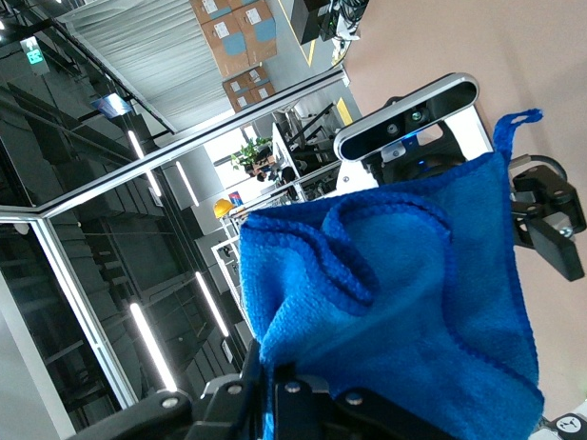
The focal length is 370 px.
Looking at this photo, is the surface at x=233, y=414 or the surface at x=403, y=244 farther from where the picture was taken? That's the surface at x=403, y=244.
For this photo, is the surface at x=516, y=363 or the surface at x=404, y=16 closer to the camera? The surface at x=516, y=363 is closer to the camera.
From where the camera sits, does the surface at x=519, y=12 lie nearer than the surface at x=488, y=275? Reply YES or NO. NO
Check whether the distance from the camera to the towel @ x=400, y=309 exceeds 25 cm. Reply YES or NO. NO
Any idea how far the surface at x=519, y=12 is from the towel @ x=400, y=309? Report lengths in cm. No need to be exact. roughly 57 cm
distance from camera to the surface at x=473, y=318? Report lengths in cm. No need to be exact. About 16 cm.
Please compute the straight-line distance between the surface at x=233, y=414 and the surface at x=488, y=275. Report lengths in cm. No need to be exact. Best guess: 13 cm.
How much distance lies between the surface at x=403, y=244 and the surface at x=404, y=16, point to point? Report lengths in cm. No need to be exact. About 81 cm.
